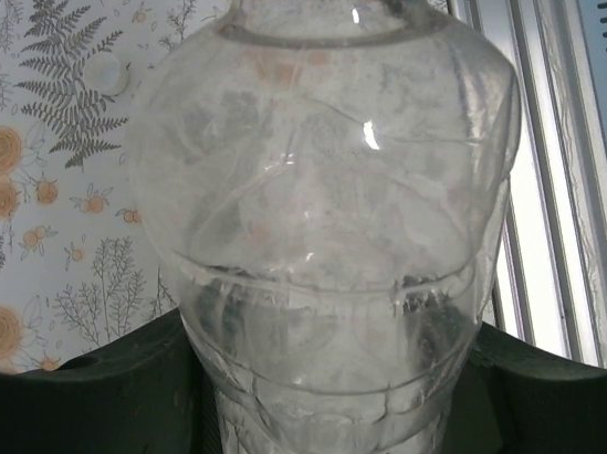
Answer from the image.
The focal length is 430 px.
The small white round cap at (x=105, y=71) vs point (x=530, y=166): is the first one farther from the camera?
yes
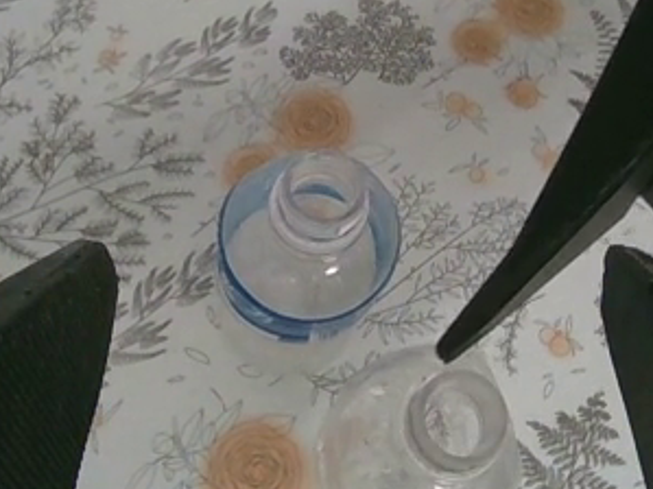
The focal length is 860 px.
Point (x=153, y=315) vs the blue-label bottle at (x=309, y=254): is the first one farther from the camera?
yes
